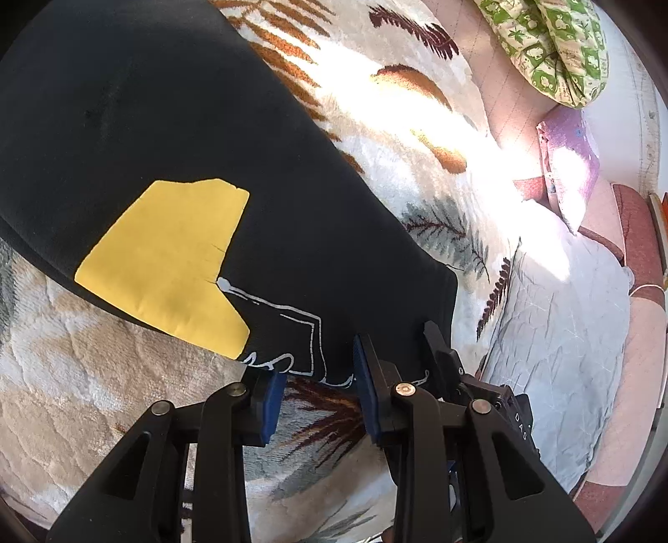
Looking through the camera, the spot at (479,408) is about 64 mm away.
Measured point to point, the spot at (400,392) and the spot at (479,408) are 29 mm apart.
The spot at (461,222) is at a depth of 231 mm.
From the camera's viewpoint, the farther of the spot at (260,221) and the spot at (463,437) is the spot at (260,221).
Seen from the camera, the spot at (268,452) lies at a depth of 115 mm.
The range from the camera to the spot at (342,125) is 135 mm.
